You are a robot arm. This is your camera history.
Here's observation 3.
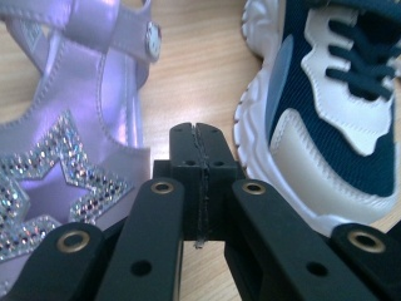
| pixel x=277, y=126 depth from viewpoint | 150 mm |
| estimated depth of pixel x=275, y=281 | 54 mm |
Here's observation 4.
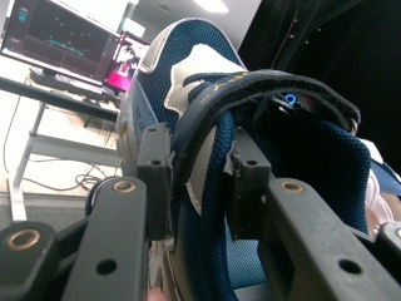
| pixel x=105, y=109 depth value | 1107 mm |
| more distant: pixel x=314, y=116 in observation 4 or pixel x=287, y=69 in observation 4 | pixel x=287, y=69 in observation 4 |
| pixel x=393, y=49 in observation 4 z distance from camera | 1293 mm |
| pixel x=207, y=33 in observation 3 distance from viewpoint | 221 mm |
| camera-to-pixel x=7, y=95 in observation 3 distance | 133 mm |
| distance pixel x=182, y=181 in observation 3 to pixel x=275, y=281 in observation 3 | 38 mm |
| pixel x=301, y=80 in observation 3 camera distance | 150 mm |
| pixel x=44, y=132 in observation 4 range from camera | 1624 mm |
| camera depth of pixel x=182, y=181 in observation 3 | 82 mm |
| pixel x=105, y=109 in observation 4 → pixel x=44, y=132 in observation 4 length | 786 mm |
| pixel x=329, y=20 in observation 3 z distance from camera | 151 mm |
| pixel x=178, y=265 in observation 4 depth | 99 mm |
